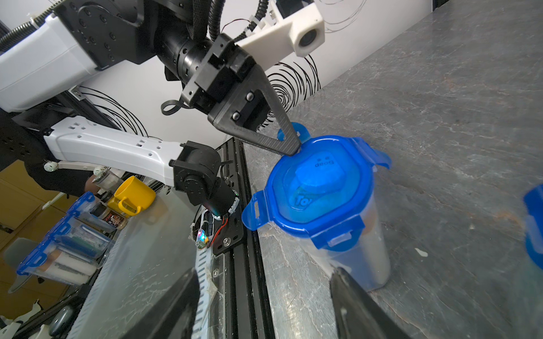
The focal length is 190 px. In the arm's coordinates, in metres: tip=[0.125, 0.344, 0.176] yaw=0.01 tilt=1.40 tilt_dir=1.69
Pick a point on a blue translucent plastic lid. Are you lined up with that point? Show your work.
Blue translucent plastic lid: pixel (320, 187)
Spot straight below the gripper: below the picture
Error right in the picture: about 0.035 m
Error up in the picture: about 0.057 m
Picture right, in the arm's axes = (cos(yaw), sin(yaw)) = (cos(0.01), sin(0.01)) = (1.000, 0.010)
Picture up, in the arm's axes = (-sin(yaw), cos(yaw)) = (-0.010, 1.000)
Move = error right * picture right + error up * picture up = 0.035 * (1.000, 0.010) + 0.057 * (-0.010, 1.000) = (0.034, 0.057) m
Target = tip + move = (0.125, 0.344) + (0.034, 0.057) = (0.159, 0.401) m
Distance to move = sqrt(0.034^2 + 0.057^2) = 0.066 m
Lined up (within 0.02 m)? 0.066 >= 0.02, so no
